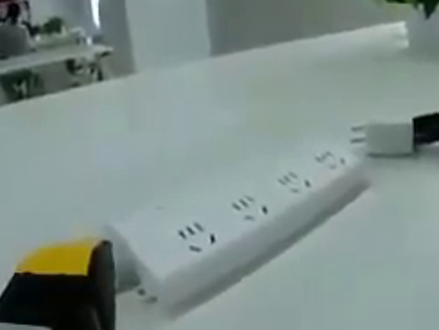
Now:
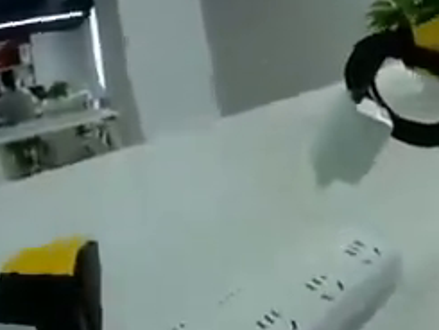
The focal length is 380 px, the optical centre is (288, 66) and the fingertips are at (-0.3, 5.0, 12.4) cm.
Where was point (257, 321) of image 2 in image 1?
[232, 203]
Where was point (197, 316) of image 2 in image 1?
[177, 199]
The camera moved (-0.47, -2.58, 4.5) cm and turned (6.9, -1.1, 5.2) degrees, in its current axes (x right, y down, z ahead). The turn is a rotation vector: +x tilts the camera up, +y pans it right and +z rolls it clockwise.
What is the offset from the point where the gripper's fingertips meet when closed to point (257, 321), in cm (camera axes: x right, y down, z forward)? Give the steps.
Match in image 1: (232, 203)
Lens distortion: too large to triangulate
Depth ≈ 18.6 cm
Right of the camera ≈ -1.9 cm
Down from the camera ≈ 15.0 cm
Offset = (right, down, depth) - fingertips = (-1.9, 15.0, 18.6) - (-0.3, 5.0, 12.4) = (-1.6, 10.0, 6.2) cm
Would the fingertips close on that exact spot? no
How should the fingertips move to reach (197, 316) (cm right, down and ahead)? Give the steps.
Match in image 1: (177, 199)
Lens distortion: too large to triangulate
Depth ≈ 19.3 cm
Right of the camera ≈ -5.6 cm
Down from the camera ≈ 15.5 cm
Offset = (right, down, depth) - fingertips = (-5.6, 15.5, 19.3) - (-0.3, 5.0, 12.4) = (-5.3, 10.5, 6.9) cm
Would the fingertips close on that exact spot? no
